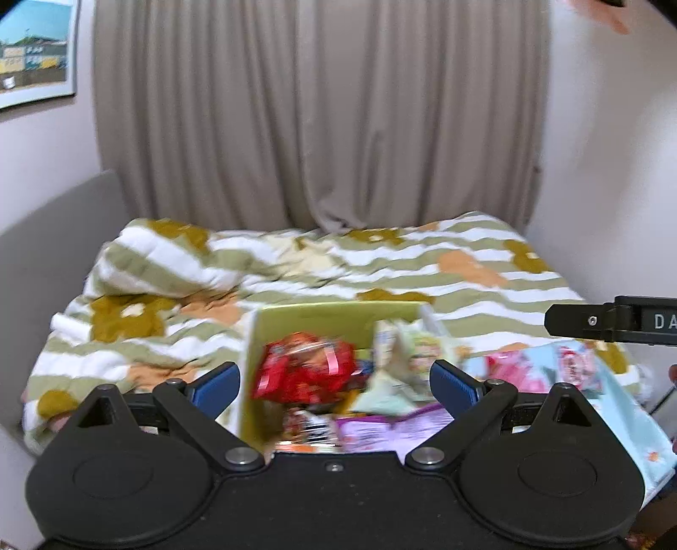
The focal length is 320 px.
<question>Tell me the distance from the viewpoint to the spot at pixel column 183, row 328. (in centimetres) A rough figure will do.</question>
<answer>78 centimetres.</answer>
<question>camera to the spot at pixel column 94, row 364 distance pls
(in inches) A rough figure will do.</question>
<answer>It's 22 inches away.</answer>
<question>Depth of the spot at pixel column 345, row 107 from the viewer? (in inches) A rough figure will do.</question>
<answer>That's 45 inches.</answer>
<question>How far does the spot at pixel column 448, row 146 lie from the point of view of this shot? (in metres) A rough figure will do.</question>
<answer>About 1.30 metres.</answer>
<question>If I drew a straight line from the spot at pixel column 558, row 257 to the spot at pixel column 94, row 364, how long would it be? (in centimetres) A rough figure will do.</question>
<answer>About 182 centimetres apart.</answer>
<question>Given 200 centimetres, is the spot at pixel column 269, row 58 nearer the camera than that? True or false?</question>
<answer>True</answer>
